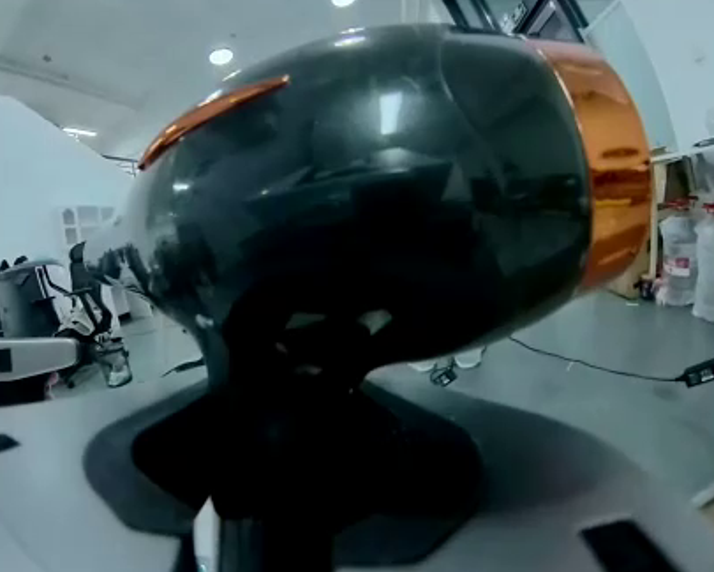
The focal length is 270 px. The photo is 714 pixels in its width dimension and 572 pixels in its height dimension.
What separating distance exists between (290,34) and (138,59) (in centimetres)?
357.7

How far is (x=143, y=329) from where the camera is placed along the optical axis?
103.31 inches

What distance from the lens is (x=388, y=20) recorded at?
422.3 cm

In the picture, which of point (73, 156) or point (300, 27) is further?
point (300, 27)

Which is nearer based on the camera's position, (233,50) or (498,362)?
(498,362)

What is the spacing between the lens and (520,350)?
1.311 metres

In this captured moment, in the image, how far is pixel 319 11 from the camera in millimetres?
3801

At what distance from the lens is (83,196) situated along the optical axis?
2.430m

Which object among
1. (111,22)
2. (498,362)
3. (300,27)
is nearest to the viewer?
(498,362)

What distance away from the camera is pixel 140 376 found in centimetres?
150.1

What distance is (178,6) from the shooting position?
2.428m

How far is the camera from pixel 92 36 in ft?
6.201

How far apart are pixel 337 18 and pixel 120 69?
5.083 metres

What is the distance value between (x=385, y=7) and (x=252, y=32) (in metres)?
2.997

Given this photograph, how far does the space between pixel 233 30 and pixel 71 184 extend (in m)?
4.689

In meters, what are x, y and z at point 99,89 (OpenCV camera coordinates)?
(-5.707, -4.409, 3.139)

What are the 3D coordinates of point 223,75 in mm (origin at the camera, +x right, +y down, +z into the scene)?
(-3130, -5277, 4752)

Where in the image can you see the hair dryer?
(392, 198)
